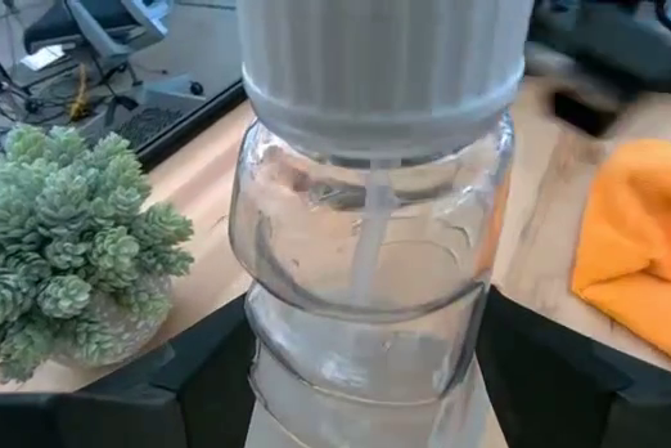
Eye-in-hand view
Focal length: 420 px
Does a forward translation of 3 inches leave the gripper's fingertips short of the point level with the orange microfiber cloth near (x=656, y=276)? Reply YES or NO. -> YES
Should the orange microfiber cloth near (x=656, y=276) go left or right if it is to be horizontally centred in this photo? -> left
is the orange microfiber cloth near (x=656, y=276) left or right of the plant in this picture? -> right
If the camera-carrying gripper advances 7.2 inches, do the fingertips travel past the point even with the plant? Reply YES or NO. -> YES
